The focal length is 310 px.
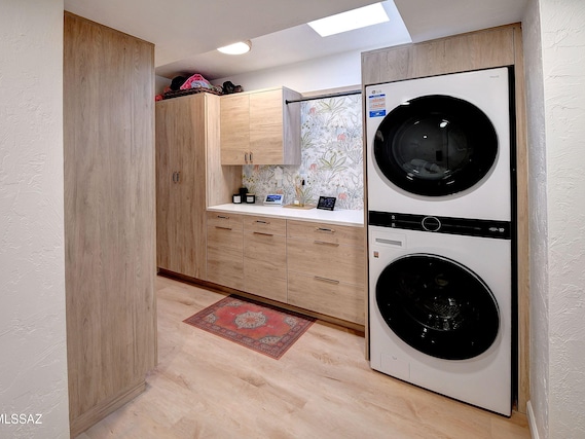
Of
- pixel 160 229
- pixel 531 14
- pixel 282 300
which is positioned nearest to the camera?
pixel 531 14

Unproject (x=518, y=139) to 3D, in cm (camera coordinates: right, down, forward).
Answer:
(115, -41, 164)

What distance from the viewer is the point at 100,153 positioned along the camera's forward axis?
158cm

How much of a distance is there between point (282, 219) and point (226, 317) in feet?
3.38

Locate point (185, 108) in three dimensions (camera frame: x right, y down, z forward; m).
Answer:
(-1.18, -1.22, 3.39)

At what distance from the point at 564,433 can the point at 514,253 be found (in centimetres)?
79

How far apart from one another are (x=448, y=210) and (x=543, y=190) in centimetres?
48

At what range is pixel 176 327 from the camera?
266cm

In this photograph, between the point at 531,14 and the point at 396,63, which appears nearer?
the point at 531,14

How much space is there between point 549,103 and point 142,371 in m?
2.44

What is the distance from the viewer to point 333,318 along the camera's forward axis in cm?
274

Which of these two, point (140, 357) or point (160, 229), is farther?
point (160, 229)

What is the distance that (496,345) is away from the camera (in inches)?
67.9

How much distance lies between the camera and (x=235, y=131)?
3367 mm

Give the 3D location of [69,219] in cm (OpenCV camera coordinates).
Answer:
(-107, 0, 146)

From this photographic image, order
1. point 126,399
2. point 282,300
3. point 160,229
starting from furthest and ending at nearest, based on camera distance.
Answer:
point 160,229
point 282,300
point 126,399

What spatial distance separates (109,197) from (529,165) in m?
2.15

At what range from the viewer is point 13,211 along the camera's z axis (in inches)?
42.1

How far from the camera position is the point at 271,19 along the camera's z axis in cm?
159

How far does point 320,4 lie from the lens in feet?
4.80

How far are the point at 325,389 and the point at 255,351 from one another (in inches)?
24.4

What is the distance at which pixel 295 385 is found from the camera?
1.98 meters
